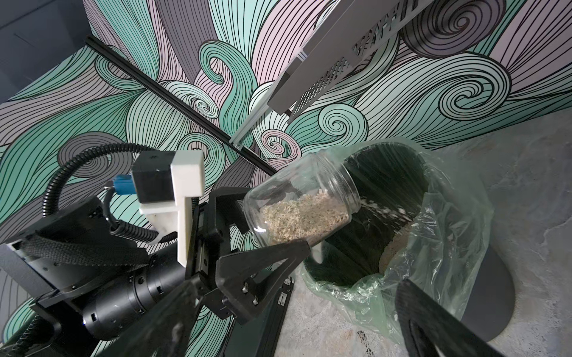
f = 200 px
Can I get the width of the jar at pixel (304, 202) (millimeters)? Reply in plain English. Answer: The physical width of the jar at pixel (304, 202) comes out to 109 mm.
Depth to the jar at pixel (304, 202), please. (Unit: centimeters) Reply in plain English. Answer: From where the picture was taken, the jar at pixel (304, 202) is about 19.7 cm away.
